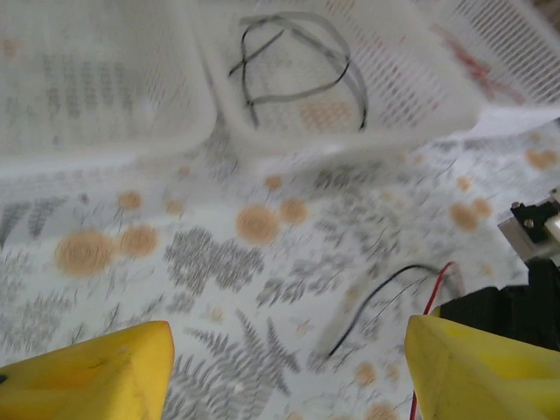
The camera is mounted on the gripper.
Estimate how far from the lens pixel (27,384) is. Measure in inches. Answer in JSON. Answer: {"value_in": 2.5}
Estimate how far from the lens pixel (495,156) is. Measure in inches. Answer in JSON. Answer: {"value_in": 19.4}
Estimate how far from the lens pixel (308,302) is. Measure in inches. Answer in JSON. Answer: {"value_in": 12.0}
